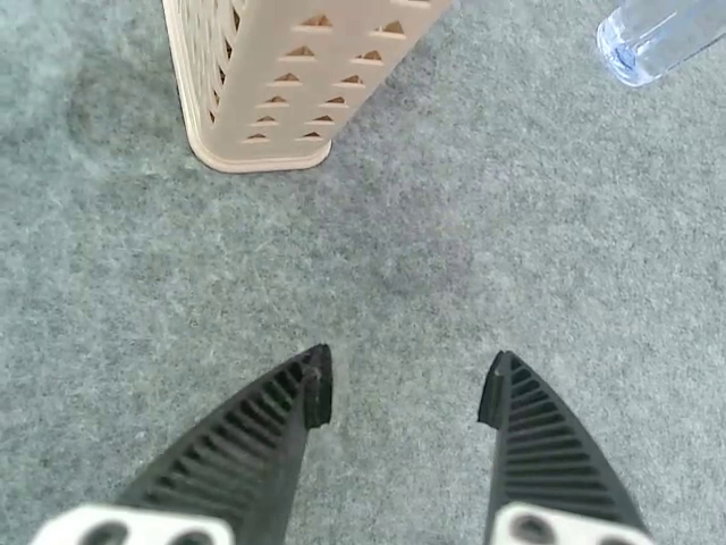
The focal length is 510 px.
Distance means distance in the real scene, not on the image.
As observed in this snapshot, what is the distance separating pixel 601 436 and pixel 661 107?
27.1 cm

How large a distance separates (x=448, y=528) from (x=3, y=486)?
0.628ft

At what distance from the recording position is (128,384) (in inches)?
8.21

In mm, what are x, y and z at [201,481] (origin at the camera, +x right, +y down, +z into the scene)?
(-29, 34, 85)

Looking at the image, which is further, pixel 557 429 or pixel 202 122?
pixel 202 122

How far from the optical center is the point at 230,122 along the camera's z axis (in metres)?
0.212

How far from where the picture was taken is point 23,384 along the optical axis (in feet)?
0.634

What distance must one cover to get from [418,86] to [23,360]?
0.245 metres

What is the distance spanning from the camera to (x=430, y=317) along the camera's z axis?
0.278 m

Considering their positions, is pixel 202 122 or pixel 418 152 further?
pixel 418 152

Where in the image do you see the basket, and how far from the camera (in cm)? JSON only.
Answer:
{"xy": [288, 80], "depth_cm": 18.8}

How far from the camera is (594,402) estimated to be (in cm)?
31.4

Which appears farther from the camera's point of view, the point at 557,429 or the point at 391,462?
the point at 391,462

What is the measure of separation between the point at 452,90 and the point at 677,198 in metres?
0.207

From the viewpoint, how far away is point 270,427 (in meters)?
0.100

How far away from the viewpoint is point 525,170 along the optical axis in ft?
1.092

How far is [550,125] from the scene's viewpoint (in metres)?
0.352

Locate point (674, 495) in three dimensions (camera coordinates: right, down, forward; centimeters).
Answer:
(19.0, 14.1, 32.5)
